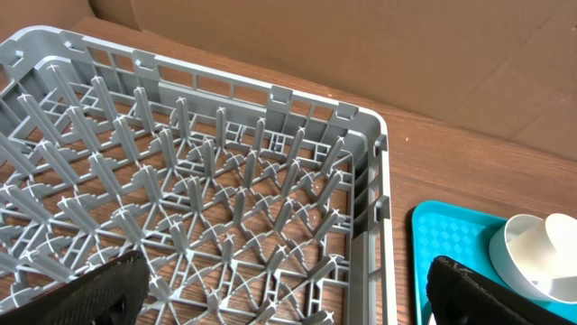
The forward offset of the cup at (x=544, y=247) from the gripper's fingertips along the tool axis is 8.4 in.
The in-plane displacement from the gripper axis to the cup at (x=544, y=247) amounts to 12.8 in right and 7.3 in down.
